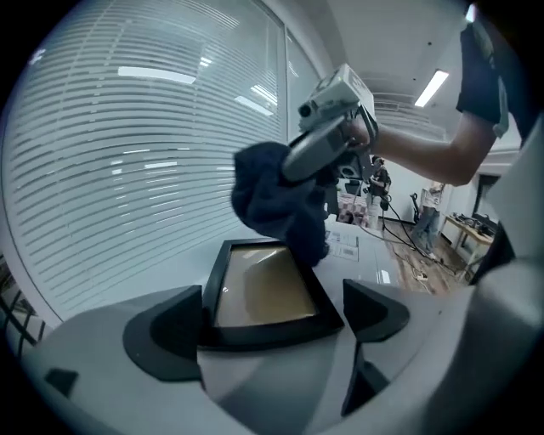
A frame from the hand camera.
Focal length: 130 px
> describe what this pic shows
A fisheye view of a room with window blinds, where a person's hand-held gripper holds a dark blue cloth by a black-framed panel on a white table, with another person in the background.
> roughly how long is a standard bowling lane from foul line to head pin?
60 feet, about 18.3 m
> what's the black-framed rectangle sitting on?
a white tabletop
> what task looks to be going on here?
Someone is using a hand-held gripper to hold a dark cloth over a framed panel, probably to wipe it.
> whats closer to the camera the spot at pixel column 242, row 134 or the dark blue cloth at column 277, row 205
the dark blue cloth at column 277, row 205
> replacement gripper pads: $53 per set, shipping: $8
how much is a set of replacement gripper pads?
$53 per set
